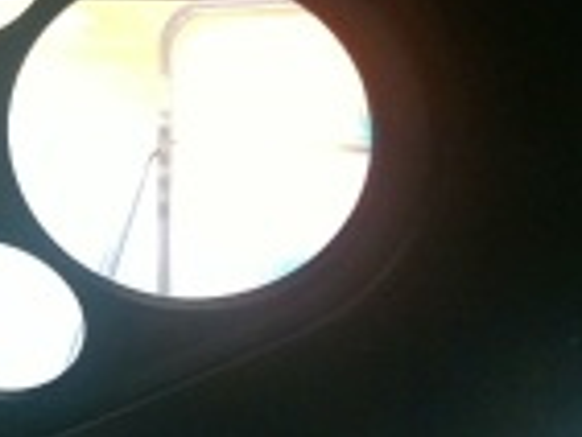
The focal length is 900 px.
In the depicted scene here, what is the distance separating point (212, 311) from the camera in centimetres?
8.8

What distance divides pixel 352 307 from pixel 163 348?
1.9 cm

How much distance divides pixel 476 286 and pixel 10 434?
50 millimetres

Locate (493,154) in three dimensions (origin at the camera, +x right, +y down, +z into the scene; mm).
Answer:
(18, -6, 84)

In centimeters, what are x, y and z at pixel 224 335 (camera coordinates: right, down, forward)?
(-0.7, 1.2, 9.0)

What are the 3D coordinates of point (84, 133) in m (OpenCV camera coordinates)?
(-0.081, -0.033, 0.342)

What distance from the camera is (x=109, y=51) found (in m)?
0.406

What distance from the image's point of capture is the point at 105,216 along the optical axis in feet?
1.016

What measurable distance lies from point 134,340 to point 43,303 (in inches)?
8.32

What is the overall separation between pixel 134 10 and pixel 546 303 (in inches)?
14.28

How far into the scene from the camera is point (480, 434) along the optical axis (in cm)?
9.8

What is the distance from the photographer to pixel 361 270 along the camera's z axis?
0.288 ft

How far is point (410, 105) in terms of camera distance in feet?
0.267

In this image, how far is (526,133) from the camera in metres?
0.084

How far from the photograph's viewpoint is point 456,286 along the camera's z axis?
90 mm

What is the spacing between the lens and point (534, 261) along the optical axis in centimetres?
9.0
